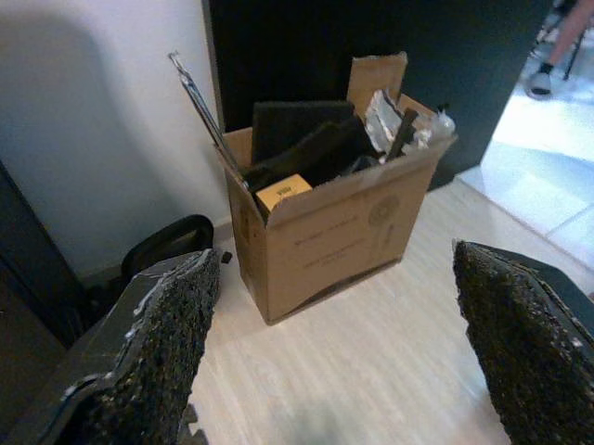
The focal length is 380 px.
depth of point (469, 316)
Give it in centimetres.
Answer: 9.9 cm.
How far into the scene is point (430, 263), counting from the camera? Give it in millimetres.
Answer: 1021 mm.
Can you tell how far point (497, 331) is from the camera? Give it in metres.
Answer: 0.083 m.
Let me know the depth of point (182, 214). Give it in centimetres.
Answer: 97.3 cm.
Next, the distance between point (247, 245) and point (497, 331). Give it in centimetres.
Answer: 73.5 cm.
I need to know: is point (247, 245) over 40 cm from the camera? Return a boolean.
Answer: True
